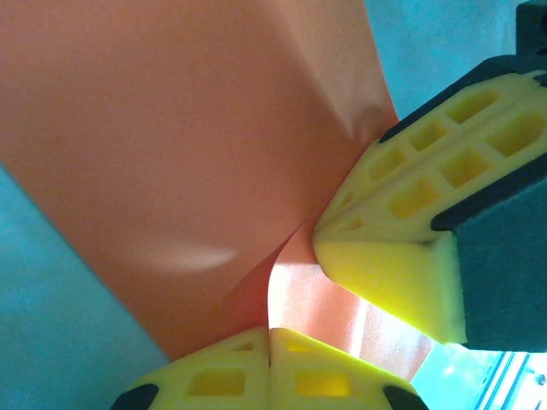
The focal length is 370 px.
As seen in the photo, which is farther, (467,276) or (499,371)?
(499,371)

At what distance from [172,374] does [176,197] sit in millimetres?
34

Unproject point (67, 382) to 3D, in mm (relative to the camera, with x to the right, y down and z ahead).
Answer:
(-38, 33, 65)

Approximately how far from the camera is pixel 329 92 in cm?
10.0

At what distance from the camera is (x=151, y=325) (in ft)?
0.24

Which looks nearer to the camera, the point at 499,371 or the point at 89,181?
the point at 89,181

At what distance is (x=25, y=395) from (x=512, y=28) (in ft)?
0.75

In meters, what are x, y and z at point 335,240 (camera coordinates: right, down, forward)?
(0.016, 0.009, 0.091)

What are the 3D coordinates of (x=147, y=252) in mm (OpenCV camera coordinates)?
(-25, 9, 72)

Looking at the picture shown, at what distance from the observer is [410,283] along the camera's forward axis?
79 mm

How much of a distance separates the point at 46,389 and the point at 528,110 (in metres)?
0.11

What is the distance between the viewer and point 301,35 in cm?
9.2

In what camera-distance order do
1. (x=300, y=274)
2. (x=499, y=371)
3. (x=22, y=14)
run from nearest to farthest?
(x=22, y=14), (x=300, y=274), (x=499, y=371)

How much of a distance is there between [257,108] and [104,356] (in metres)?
0.06

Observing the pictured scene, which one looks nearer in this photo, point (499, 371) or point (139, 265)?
point (139, 265)

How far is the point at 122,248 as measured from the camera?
6.8 centimetres

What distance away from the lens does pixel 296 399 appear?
5.9cm

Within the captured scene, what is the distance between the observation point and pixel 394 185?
8.8 centimetres

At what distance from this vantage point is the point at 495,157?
0.07 m

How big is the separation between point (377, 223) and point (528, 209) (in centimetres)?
2.9

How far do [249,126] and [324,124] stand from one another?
0.084 ft

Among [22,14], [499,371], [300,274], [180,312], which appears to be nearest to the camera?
[22,14]

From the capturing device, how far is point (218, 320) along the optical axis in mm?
85
